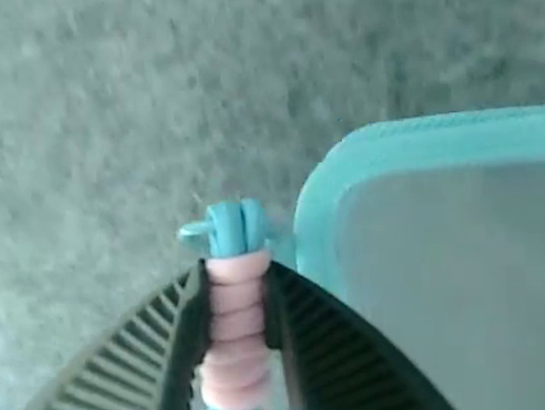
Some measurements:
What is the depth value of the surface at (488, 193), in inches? 6.4 in.
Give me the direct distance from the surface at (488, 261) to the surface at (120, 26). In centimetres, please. 13.4 cm.
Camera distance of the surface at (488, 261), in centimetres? 16.5 cm.
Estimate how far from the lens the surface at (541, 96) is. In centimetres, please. 15.9 cm.
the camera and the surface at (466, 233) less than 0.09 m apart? No.
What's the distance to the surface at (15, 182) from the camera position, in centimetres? 19.6 cm.
